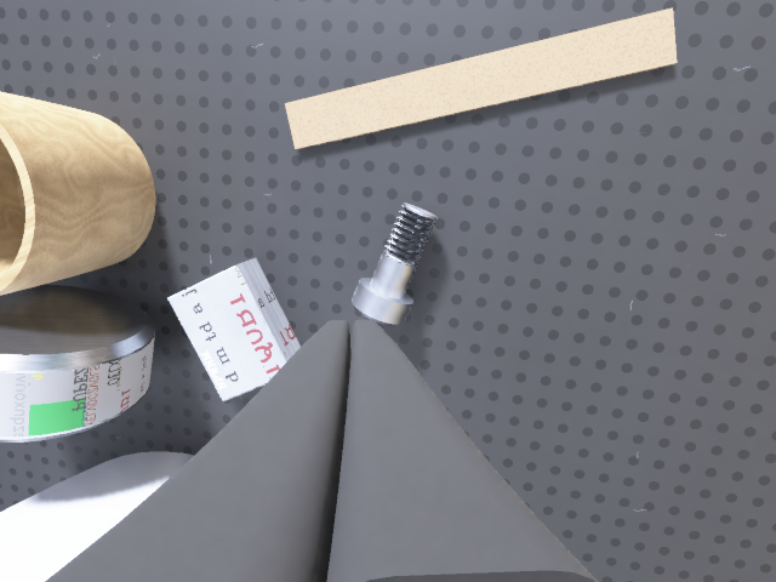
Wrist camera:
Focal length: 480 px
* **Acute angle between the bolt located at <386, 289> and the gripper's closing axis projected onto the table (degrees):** 67 deg
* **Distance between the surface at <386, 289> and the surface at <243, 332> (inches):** 2.6 inches
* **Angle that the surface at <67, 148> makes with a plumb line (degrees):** 1 deg
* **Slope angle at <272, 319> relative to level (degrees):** 89 deg
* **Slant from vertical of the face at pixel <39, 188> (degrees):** 0 deg
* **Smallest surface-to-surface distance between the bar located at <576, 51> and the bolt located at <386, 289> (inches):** 1.3 inches
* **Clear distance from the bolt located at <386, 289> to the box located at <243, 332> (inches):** 1.5 inches
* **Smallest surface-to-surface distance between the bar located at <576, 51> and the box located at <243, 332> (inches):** 2.1 inches
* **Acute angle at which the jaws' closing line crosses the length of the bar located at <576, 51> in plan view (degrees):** 10 deg
